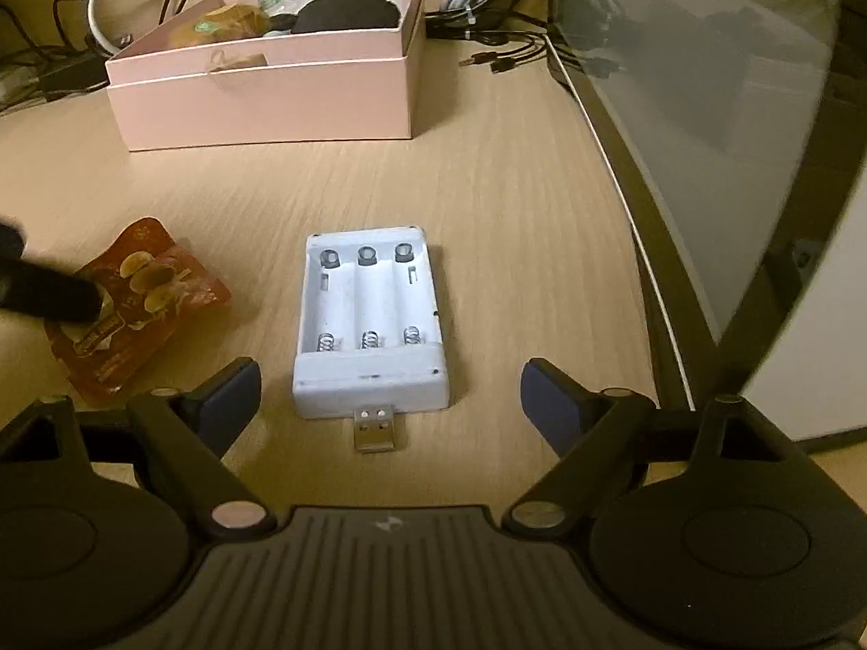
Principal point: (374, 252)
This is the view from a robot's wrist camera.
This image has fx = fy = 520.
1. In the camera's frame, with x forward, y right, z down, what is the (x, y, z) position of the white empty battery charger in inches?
(7.1, -0.3, 0.9)
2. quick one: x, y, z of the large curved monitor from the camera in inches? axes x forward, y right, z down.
(4.4, 3.6, -2.2)
